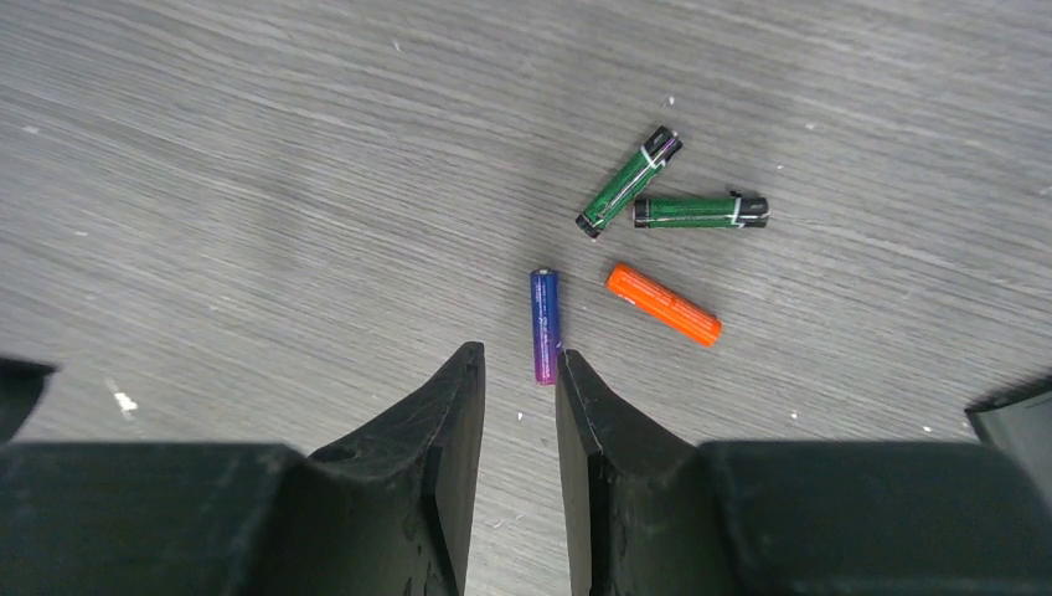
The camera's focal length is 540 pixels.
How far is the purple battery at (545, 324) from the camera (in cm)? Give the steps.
Physical size ≈ 4.5 cm
Endpoints: (543, 268), (549, 384)
Size in the image = √((549 - 543)² + (384 - 268)²) = 116 px
Depth = focal length · physical size / size in the image = 540 · 4.5 / 116 = 20.9 cm
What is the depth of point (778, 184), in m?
0.18
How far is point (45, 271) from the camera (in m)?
0.24
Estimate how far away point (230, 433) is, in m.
0.25
